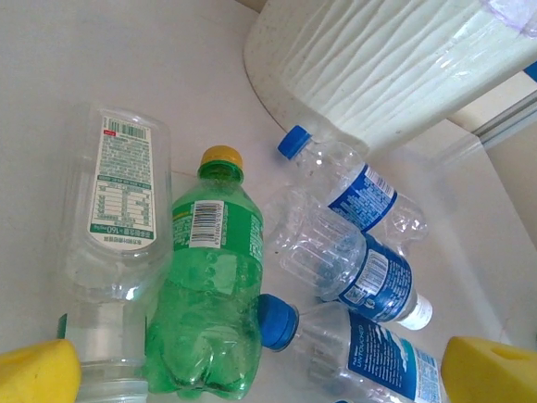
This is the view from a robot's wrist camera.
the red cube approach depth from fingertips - Red cube not found.
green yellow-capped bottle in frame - True.
